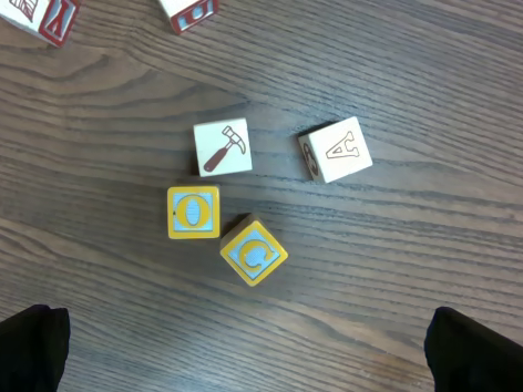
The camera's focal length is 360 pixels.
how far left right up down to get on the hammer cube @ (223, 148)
left by 0.005 metres; up by 0.009 metres
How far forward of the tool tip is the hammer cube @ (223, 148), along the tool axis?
0.125 metres
